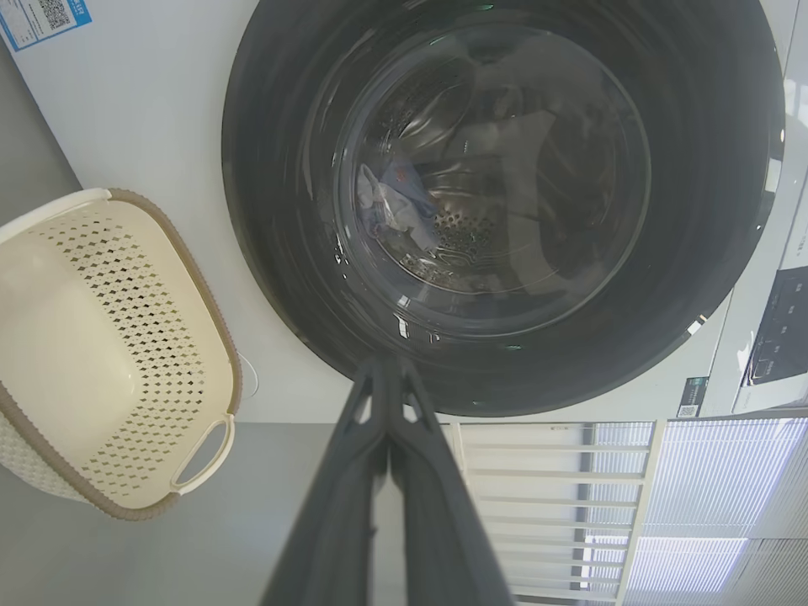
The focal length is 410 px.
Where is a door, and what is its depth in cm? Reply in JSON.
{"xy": [282, 209], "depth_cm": 39.0}
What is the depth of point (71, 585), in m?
0.405
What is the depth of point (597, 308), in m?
0.402
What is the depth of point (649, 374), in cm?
45.8
